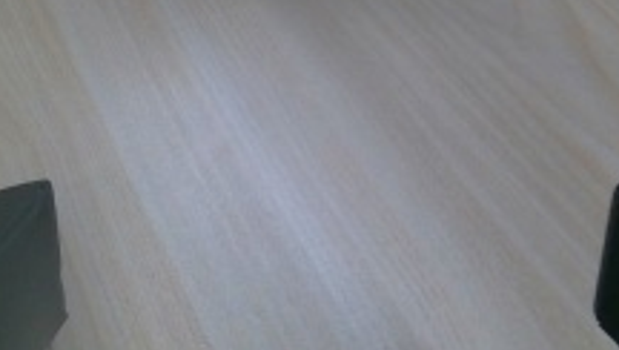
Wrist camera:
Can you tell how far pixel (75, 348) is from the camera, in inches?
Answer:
Approx. 5.5 inches.
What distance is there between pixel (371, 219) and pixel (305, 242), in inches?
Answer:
Approx. 0.7 inches.
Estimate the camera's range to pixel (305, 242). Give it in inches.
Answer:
Approx. 6.2 inches.
